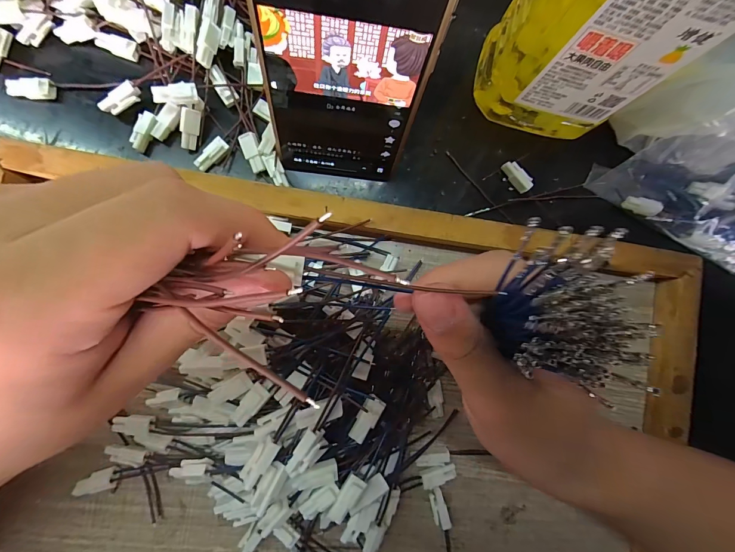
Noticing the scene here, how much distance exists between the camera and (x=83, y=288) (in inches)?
2.96

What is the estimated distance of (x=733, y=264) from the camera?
0.910 ft

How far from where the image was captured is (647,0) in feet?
0.472

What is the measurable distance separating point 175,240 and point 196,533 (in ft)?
0.755

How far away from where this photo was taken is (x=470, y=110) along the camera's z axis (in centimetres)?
25.6

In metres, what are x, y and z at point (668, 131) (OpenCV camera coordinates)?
(0.205, -0.098, 0.229)

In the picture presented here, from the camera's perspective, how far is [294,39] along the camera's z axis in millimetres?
145

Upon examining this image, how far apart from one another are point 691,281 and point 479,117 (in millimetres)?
201

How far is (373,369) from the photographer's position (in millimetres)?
200

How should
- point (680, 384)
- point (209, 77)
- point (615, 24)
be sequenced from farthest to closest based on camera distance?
point (680, 384) > point (209, 77) > point (615, 24)

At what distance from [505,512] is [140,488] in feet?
0.815

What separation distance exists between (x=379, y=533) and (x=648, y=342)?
250 millimetres

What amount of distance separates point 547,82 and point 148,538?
14.74 inches

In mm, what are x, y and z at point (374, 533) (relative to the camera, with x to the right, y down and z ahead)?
(4, 161, 210)

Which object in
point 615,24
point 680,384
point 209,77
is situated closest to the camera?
point 615,24

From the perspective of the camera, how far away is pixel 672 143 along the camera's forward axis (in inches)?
9.05

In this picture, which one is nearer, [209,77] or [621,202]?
[209,77]

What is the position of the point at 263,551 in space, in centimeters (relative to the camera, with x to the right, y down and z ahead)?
(-6.8, 18.2, 22.3)

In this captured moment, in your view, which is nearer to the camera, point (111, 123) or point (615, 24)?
point (615, 24)

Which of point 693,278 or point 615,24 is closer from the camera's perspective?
point 615,24

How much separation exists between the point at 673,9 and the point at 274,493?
29.0cm

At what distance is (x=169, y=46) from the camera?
0.211 metres

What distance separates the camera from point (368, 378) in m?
0.198
